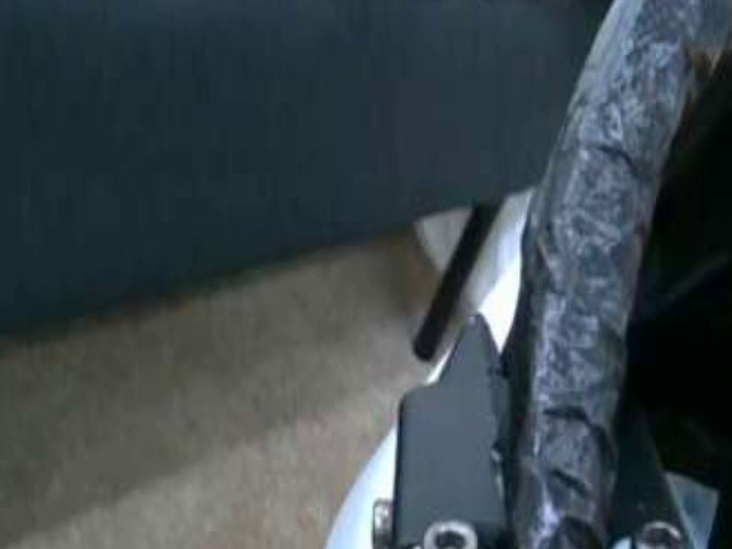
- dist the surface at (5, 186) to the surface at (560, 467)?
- About 302mm
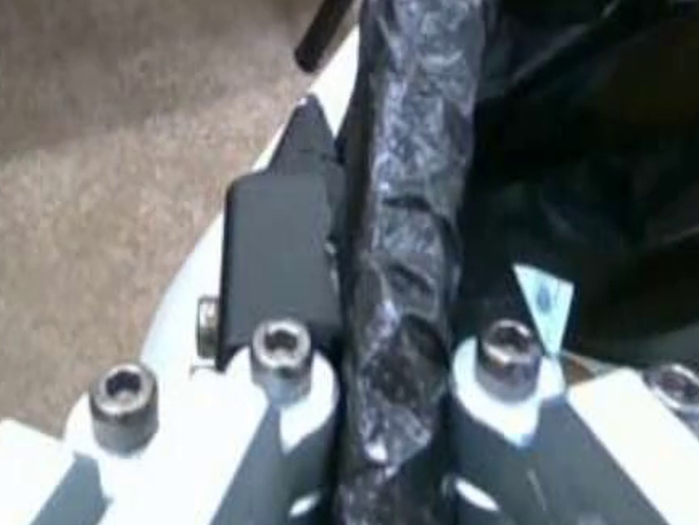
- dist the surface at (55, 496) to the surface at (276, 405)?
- About 28mm
